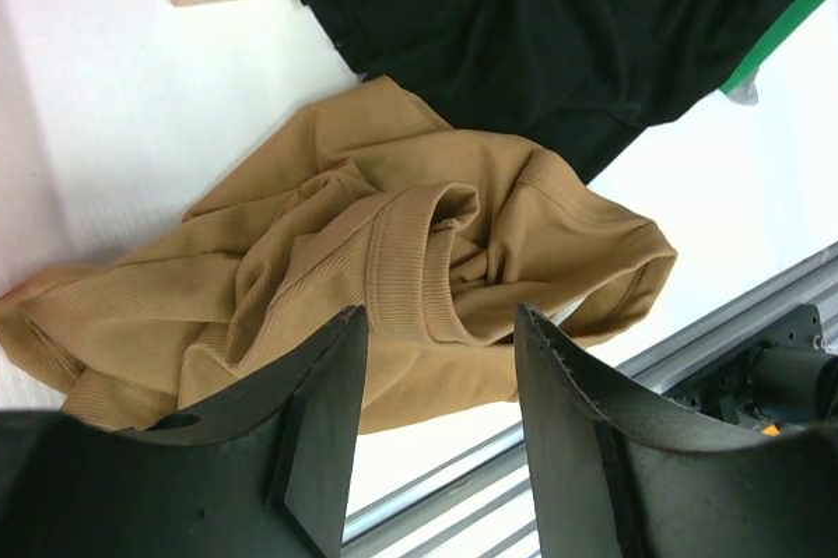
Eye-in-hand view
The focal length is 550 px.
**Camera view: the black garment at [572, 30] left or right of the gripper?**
Right.

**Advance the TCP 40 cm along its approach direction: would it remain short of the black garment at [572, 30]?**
No

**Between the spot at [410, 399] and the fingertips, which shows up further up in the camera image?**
The fingertips.

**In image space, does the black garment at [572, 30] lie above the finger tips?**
Yes.

